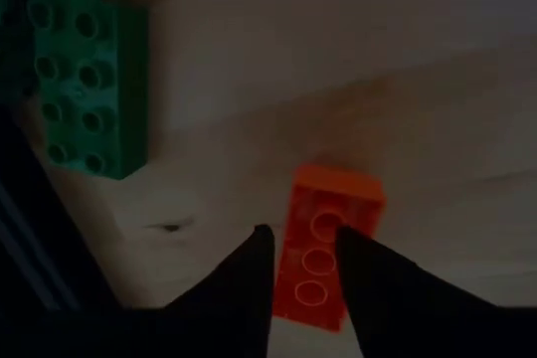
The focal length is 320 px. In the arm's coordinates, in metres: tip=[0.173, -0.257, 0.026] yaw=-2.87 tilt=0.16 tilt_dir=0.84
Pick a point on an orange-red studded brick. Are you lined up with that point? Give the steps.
Orange-red studded brick: pixel (324, 244)
Where the gripper would land: (307, 233)
Gap right in the picture ≈ 0.006 m
Gap up in the picture ≈ -0.003 m
Picture right, in the arm's axes = (cos(yaw), sin(yaw)) = (cos(-2.87), sin(-2.87)) = (-0.963, -0.268)
Picture up, in the arm's axes = (-sin(yaw), cos(yaw)) = (0.268, -0.963)
Move = gap right · picture right + gap up · picture up = 0.006 · (-0.963, -0.268) + (-0.003) · (0.268, -0.963) = (-0.007, 0.001) m
New position = tip + move = (0.173, -0.257) + (-0.007, 0.001) = (0.166, -0.256) m
Length of the move = √((-0.007)² + 0.001²) = 0.007 m
Lined up (within 0.02 m)? 0.007 < 0.02, so yes
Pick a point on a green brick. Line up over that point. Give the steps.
Green brick: pixel (88, 89)
Where the gripper would land: (307, 233)
Gap right in the picture ≈ -0.081 m
Gap up in the picture ≈ 0.046 m
Picture right, in the arm's axes = (cos(yaw), sin(yaw)) = (cos(-2.87), sin(-2.87)) = (-0.963, -0.268)
Picture up, in the arm's axes = (-sin(yaw), cos(yaw)) = (0.268, -0.963)
Move = gap right · picture right + gap up · picture up = -0.081 · (-0.963, -0.268) + 0.046 · (0.268, -0.963) = (0.090, -0.023) m
New position = tip + move = (0.173, -0.257) + (0.090, -0.023) = (0.263, -0.280) m
Length of the move = √(0.090² + (-0.023)²) = 0.093 m
Already lined up (within 0.02 m)? 0.093 ≥ 0.02, so no
